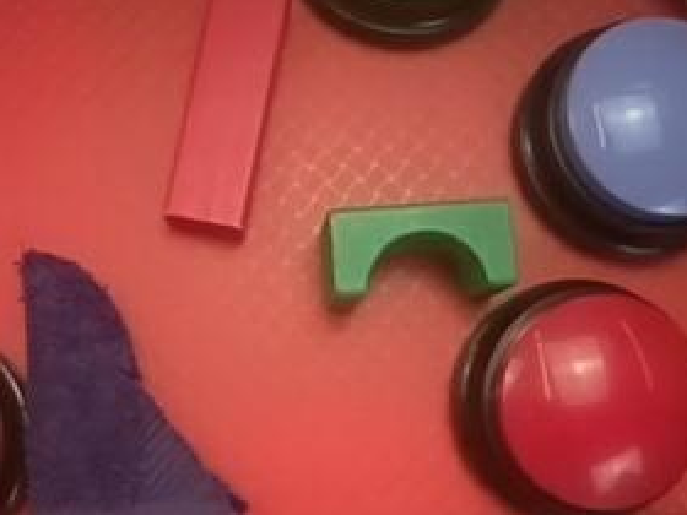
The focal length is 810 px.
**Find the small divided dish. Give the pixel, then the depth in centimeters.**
I don't see a small divided dish.

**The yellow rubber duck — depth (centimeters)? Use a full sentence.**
There isn't a yellow rubber duck in this view.

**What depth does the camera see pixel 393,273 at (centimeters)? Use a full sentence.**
From the lens, pixel 393,273 is about 30.3 cm away.

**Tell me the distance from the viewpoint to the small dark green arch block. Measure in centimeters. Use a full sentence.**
Looking through the camera, the small dark green arch block is about 28.7 cm away.

